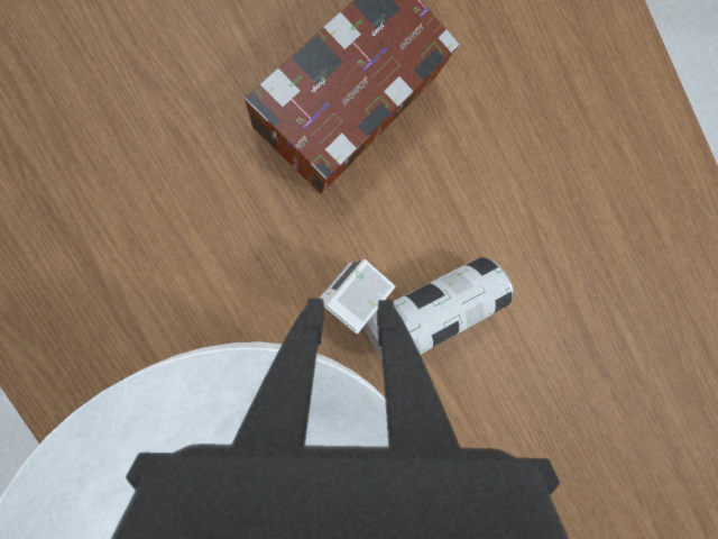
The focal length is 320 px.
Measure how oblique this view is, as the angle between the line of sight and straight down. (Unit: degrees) 12 deg
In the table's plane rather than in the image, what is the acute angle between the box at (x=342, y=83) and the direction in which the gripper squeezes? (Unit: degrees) 49 deg
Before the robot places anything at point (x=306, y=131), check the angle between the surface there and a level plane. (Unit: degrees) 0 deg
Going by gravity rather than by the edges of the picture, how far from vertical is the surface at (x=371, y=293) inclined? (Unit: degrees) 90 deg
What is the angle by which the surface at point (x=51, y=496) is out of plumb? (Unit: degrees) 19 deg
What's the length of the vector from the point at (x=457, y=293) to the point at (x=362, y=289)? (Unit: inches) 3.6 inches
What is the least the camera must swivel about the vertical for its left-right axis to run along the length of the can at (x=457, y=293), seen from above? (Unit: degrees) 25 deg
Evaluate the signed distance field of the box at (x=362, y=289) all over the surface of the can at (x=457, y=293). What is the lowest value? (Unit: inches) 0.3 inches
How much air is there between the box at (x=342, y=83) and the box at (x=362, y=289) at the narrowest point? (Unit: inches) 2.8 inches
